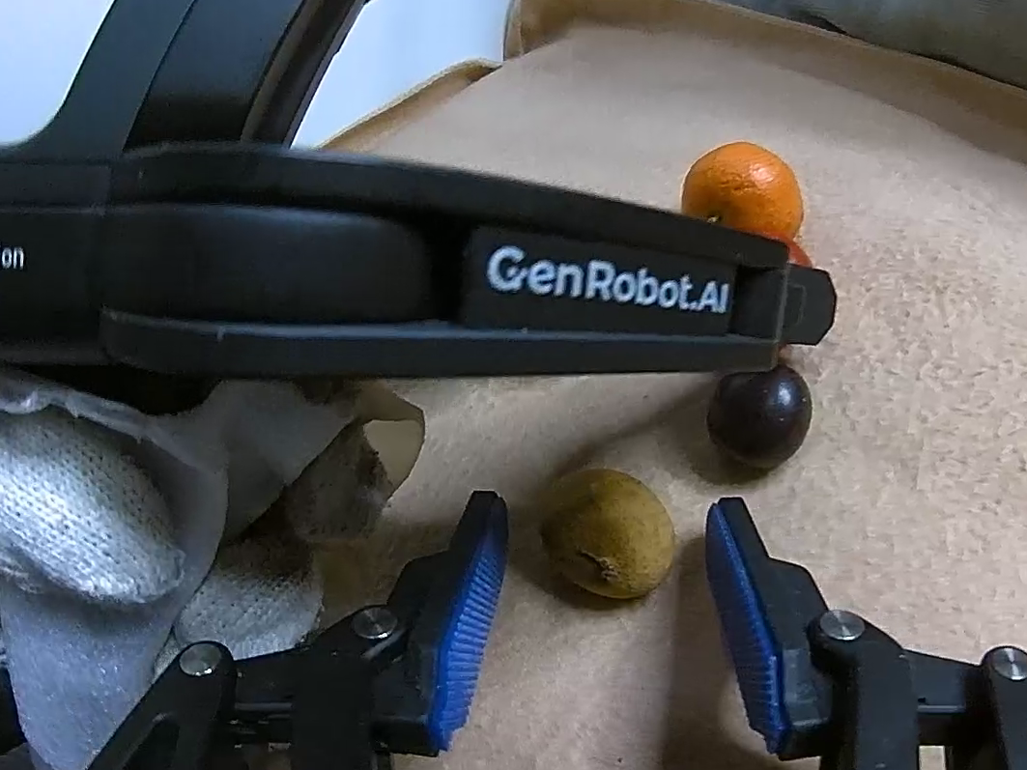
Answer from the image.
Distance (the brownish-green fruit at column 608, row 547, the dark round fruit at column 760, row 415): 4cm
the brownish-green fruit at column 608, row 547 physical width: 3cm
